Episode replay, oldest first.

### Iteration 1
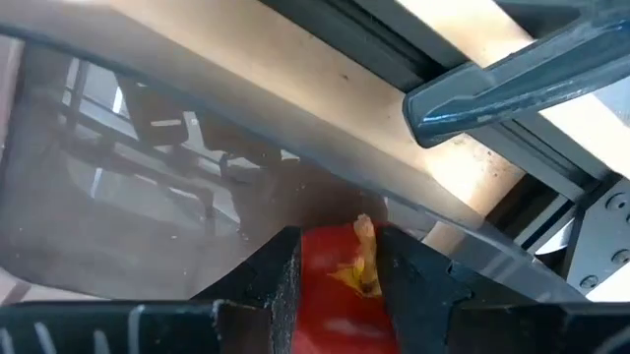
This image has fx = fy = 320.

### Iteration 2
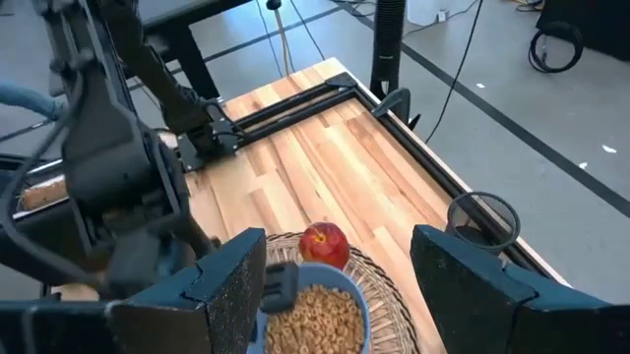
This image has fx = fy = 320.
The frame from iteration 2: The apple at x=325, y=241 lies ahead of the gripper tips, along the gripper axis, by 0.304 m.
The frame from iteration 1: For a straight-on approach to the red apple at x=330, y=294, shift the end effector 0.005 m to the left and 0.011 m down.
